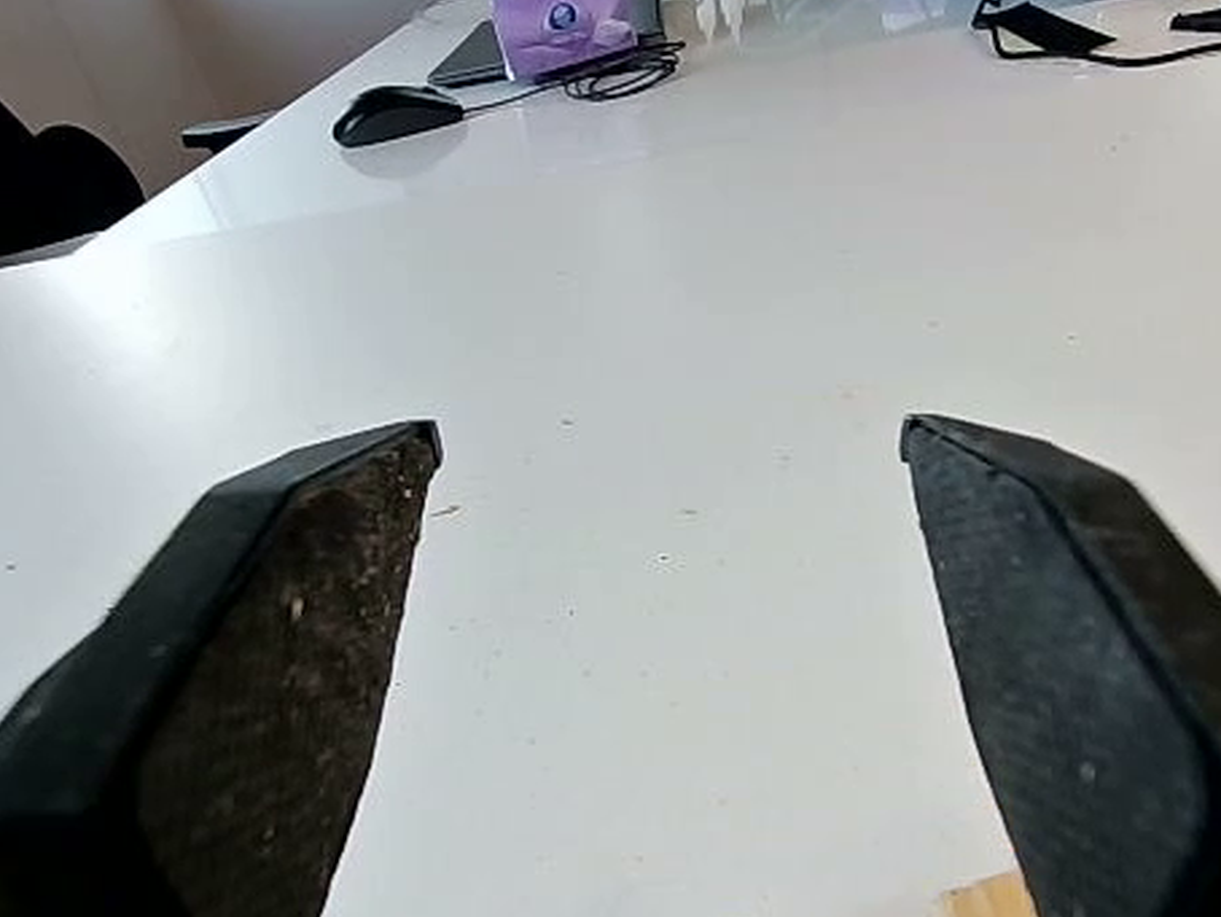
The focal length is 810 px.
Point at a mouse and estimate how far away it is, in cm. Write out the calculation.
Location: (399, 114)
Endpoints: (335, 123), (457, 99)
Span in pixels = sqrt((457 - 335)^2 + (123 - 99)^2) = 124 px
Real span ≈ 10.6 cm
Depth = focal length * real span / span in pixels = 810 * 10.6 / 124 = 69.2 cm
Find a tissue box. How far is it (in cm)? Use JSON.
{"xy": [560, 12], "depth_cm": 71.6}
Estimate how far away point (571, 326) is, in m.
0.363
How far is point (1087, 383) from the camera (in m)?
0.269
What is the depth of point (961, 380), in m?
0.281
